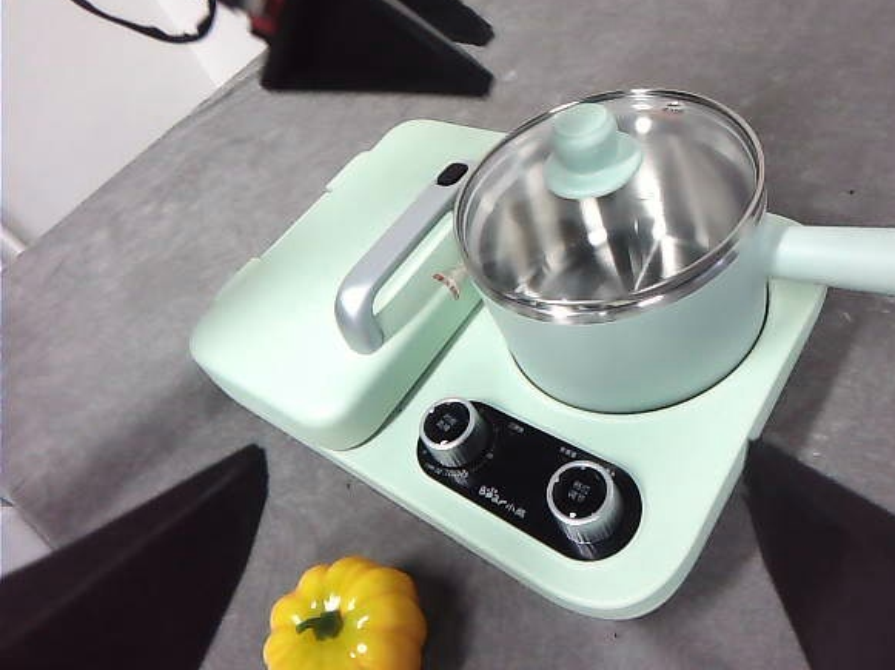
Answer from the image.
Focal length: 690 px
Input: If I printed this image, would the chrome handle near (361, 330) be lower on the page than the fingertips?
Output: no
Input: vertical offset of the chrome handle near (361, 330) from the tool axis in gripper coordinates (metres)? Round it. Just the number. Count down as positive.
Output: +0.09
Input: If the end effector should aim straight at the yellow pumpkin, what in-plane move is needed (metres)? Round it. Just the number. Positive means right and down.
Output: -0.08, +0.20
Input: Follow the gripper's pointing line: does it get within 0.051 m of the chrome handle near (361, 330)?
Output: no
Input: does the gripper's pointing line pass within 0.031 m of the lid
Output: no
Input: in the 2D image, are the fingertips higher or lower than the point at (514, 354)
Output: lower
